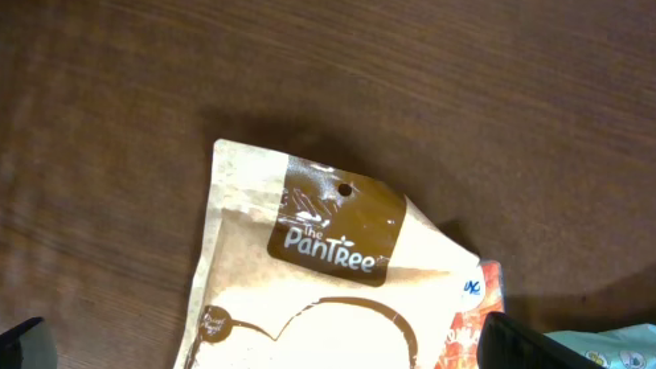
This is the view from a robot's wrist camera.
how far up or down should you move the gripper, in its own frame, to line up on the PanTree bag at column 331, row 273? Down: 8.1 cm.
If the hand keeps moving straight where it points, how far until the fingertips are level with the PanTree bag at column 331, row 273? 13.1 cm.
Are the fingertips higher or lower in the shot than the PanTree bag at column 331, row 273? Lower.
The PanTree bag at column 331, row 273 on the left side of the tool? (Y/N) N.
